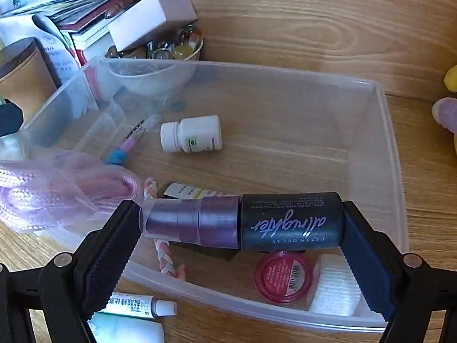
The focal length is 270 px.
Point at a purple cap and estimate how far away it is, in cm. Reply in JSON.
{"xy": [206, 221], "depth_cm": 10.5}
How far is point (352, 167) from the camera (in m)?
0.209
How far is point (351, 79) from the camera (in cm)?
17.8
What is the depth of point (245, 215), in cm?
10.4
